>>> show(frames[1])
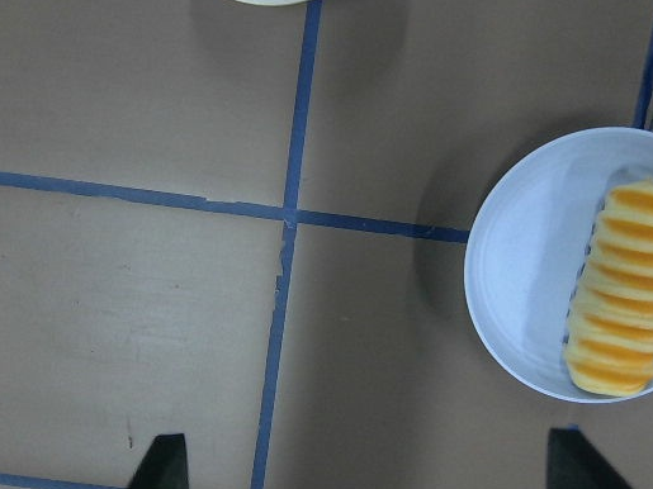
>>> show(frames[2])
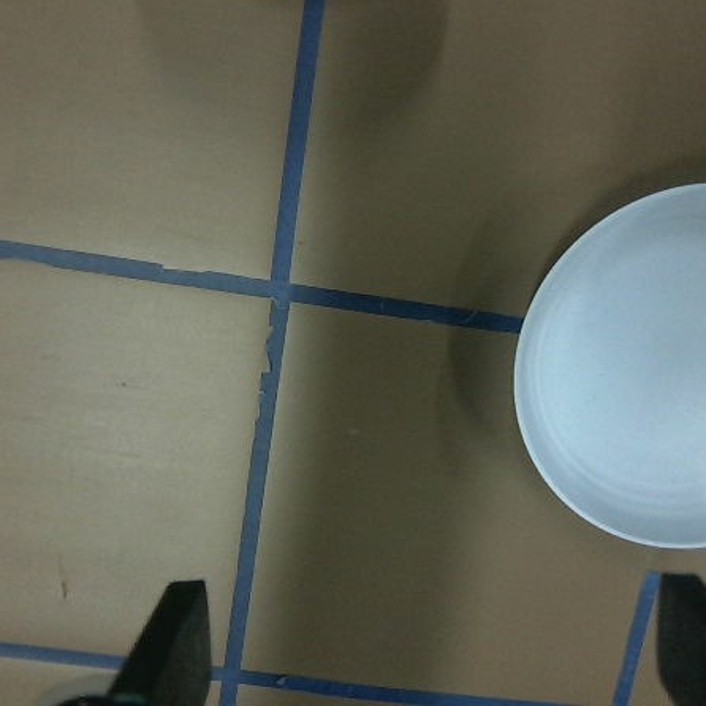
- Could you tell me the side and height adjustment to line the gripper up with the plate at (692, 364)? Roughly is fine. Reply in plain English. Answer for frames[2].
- About 17 centimeters to the right and 1 centimeter up.
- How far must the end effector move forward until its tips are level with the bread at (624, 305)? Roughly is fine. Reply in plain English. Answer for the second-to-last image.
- 24 centimeters more.
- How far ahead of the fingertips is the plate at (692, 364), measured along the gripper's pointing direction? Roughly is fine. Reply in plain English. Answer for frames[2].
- Close to 26 centimeters.
